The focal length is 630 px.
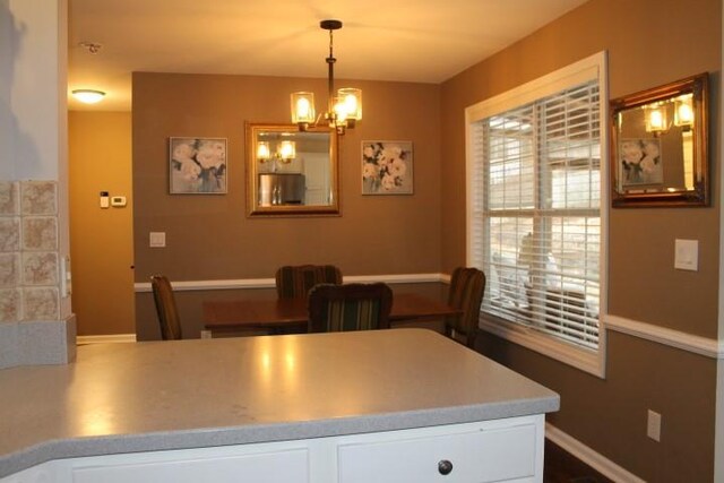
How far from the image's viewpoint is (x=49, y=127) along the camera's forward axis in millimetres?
1686

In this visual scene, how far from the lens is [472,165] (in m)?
4.59

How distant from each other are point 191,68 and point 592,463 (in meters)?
3.65

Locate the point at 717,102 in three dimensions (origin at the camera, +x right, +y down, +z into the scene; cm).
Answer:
(136, -53, 240)

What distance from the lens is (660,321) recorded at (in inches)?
107

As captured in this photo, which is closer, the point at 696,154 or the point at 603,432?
the point at 696,154

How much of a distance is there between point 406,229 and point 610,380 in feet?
7.72

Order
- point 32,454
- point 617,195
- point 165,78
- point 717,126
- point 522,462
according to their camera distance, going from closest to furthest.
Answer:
point 32,454 → point 522,462 → point 717,126 → point 617,195 → point 165,78

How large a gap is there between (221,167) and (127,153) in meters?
2.26

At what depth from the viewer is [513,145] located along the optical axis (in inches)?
160

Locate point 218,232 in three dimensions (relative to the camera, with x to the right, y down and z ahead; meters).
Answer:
(-1.08, -0.07, 4.75)

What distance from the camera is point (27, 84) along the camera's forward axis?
1.67 meters

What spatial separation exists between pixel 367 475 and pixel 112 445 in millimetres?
515

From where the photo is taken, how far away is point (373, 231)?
505 cm

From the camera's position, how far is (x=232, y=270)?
479 cm

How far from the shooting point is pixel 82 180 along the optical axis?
21.0 feet

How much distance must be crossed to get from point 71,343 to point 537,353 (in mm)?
2759

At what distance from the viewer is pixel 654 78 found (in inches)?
108

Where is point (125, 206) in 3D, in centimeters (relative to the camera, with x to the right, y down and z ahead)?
(-246, -36, 653)

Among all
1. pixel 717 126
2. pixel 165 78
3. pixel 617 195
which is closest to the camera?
pixel 717 126

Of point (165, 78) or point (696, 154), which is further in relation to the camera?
point (165, 78)

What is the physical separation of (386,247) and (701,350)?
113 inches

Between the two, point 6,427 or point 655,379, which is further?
point 655,379
